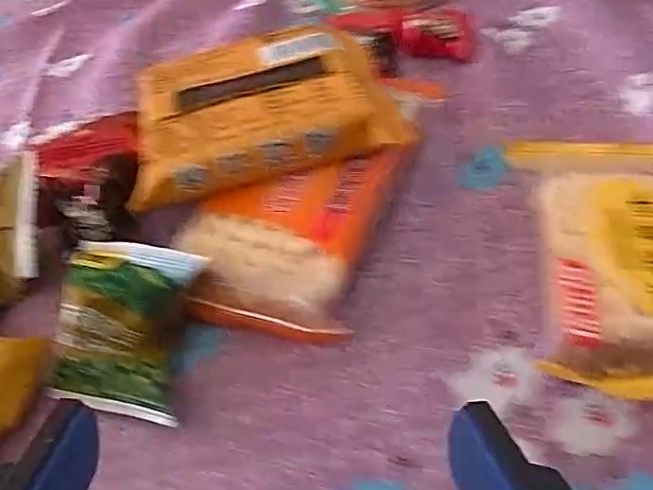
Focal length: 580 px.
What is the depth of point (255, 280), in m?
0.18
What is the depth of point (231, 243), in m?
0.19
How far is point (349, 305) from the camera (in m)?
0.19
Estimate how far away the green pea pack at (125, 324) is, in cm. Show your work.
Real size ≈ 5.6 cm
Edges: (109, 413), (140, 243)
Size in pixels = √((140 - 109)² + (413 - 243)²) = 173 px
Distance from the camera = focal length · real size / size in pixels = 580 · 5.6 / 173 = 18.8 cm
